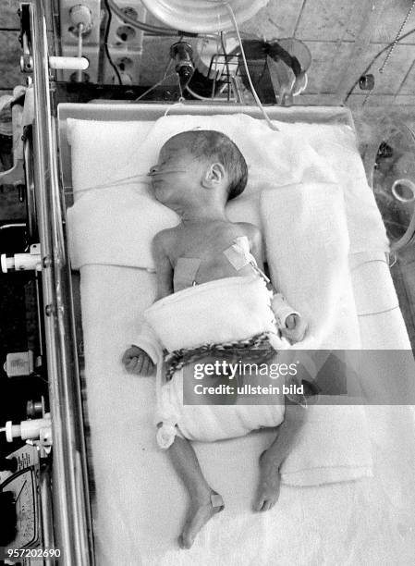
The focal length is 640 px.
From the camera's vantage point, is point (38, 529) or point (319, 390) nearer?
point (38, 529)

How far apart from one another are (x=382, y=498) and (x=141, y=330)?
690 mm

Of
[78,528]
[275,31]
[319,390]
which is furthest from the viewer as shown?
[275,31]

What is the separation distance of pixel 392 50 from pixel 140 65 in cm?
97

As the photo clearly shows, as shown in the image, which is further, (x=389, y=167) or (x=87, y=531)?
(x=389, y=167)

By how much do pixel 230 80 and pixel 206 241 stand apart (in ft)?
2.55

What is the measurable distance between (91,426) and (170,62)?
1.34 m

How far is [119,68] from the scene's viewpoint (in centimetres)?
227

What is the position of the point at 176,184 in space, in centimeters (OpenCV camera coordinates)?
(-8, -27, 174)

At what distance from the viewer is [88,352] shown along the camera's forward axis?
159 centimetres

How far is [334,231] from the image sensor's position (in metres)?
1.76

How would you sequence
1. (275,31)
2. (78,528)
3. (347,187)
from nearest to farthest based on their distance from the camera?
1. (78,528)
2. (347,187)
3. (275,31)

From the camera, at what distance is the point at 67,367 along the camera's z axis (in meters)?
1.30

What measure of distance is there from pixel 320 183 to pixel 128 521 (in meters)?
1.05

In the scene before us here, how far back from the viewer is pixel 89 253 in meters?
1.70

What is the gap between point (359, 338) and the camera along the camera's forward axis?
5.49 ft

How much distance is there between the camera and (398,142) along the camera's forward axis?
6.72ft

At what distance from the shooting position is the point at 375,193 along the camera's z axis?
2.08 meters

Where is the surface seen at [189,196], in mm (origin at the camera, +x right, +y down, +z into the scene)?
(-50, -233, 1741)

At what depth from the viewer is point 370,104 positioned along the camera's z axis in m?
2.52

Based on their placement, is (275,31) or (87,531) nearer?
(87,531)

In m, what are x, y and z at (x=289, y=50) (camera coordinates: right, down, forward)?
(0.29, -0.81, 2.24)

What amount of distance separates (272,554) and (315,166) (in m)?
1.07
